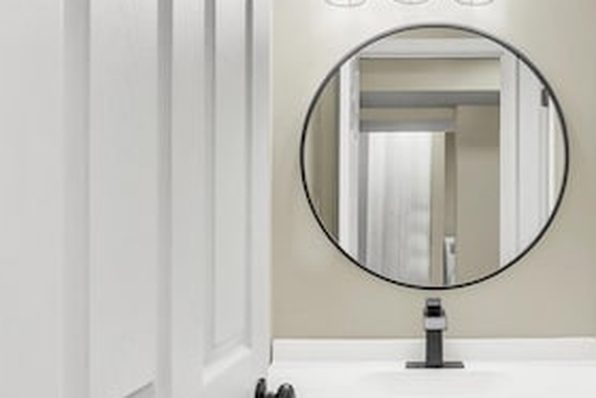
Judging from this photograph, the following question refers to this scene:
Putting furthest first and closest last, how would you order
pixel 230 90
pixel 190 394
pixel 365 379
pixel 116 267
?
1. pixel 365 379
2. pixel 230 90
3. pixel 190 394
4. pixel 116 267

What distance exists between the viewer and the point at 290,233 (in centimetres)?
243

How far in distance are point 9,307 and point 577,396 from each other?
5.16 feet

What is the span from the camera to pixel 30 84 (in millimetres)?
570

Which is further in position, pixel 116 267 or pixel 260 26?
pixel 260 26

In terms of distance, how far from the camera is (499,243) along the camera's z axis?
7.65 ft

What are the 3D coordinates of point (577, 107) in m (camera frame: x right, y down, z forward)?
(0.86, -0.28, 2.31)

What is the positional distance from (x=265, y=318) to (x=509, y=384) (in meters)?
1.00

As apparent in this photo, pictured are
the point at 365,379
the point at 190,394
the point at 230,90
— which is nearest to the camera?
the point at 190,394

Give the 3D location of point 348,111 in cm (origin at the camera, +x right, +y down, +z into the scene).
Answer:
(16, -27, 242)

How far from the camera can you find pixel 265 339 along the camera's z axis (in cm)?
131

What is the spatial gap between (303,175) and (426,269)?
48cm

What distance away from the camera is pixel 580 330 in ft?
7.50

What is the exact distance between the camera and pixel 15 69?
55 cm

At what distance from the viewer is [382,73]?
2.41m

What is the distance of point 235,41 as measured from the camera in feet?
3.75

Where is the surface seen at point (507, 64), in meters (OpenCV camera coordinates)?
(0.65, -0.41, 2.36)

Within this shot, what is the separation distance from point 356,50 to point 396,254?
636 mm

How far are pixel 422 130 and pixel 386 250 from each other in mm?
383

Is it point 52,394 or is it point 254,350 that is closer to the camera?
point 52,394

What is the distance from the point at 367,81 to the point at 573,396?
1.13m

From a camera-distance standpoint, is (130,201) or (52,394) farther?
(130,201)

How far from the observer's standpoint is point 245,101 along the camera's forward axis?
120 centimetres
